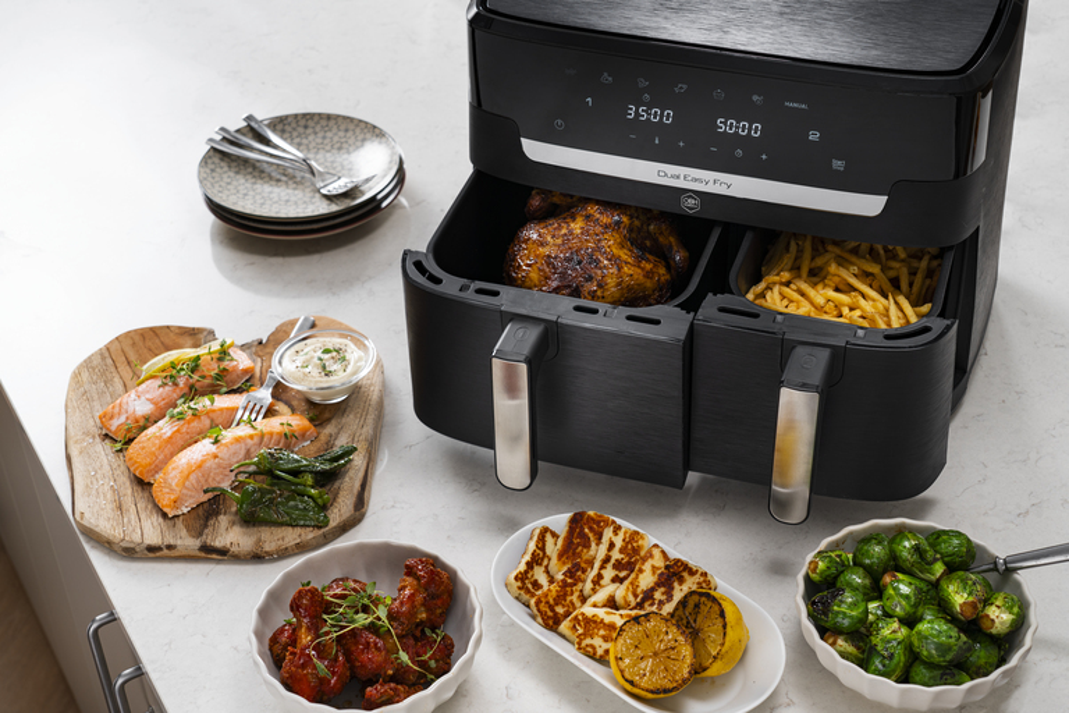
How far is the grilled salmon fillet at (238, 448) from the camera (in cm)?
116.5
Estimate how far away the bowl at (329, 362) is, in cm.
123.4
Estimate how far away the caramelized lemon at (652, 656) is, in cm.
100.4
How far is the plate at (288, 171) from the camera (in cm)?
147.0
